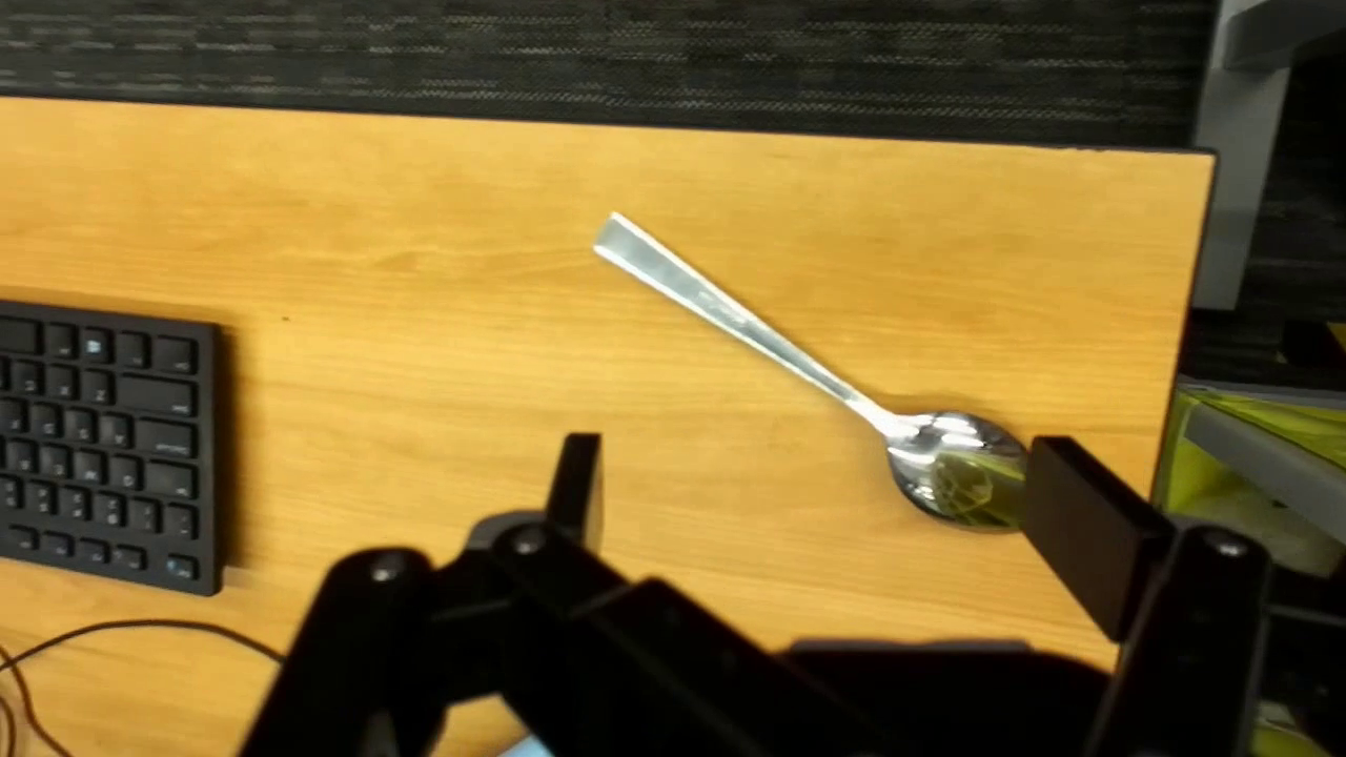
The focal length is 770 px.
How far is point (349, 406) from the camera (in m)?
0.35
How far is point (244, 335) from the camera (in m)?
0.36
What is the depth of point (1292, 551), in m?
0.56
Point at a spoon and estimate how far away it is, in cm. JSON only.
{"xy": [955, 455], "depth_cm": 29.5}
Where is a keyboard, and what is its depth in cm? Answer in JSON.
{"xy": [109, 513], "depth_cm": 37.6}
